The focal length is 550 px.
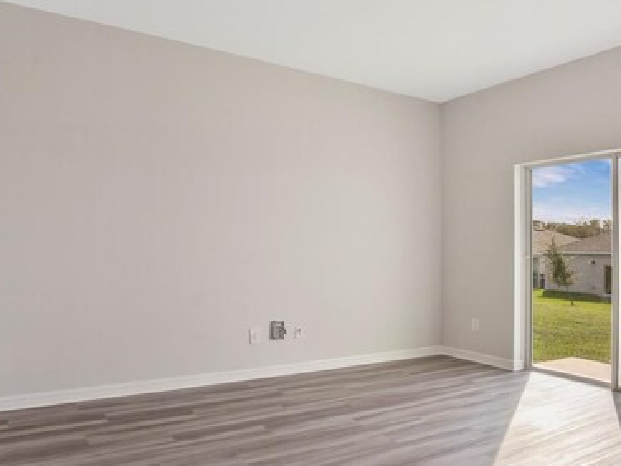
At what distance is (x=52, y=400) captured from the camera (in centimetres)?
405

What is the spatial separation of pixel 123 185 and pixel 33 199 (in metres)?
0.58

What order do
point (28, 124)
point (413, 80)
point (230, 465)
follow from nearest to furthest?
point (230, 465)
point (28, 124)
point (413, 80)

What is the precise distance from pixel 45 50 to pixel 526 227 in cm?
419

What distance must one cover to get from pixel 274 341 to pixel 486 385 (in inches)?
71.9

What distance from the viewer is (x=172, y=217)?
4464 mm

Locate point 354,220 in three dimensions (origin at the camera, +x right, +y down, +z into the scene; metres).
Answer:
(0.43, -0.12, 5.34)

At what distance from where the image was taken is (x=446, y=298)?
5796mm

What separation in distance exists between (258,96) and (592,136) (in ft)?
9.27

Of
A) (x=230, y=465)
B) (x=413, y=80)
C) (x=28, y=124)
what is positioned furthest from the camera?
(x=413, y=80)

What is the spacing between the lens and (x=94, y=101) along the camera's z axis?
13.8 feet

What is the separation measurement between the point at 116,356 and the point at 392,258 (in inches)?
105

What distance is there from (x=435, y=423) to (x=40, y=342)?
2719 mm

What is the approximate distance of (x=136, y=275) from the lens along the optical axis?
4.33 meters

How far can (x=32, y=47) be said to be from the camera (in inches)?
159

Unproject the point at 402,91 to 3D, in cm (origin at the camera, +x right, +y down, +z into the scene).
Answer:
(94, -144, 558)

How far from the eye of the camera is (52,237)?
4.08m

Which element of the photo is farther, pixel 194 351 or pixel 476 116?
pixel 476 116

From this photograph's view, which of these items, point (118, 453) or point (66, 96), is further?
point (66, 96)

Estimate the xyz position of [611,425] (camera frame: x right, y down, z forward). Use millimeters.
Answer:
(1915, 1225, 3331)

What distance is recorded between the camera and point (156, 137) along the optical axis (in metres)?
4.41

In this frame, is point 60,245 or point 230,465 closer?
point 230,465

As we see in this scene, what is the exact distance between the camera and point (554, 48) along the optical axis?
420 centimetres
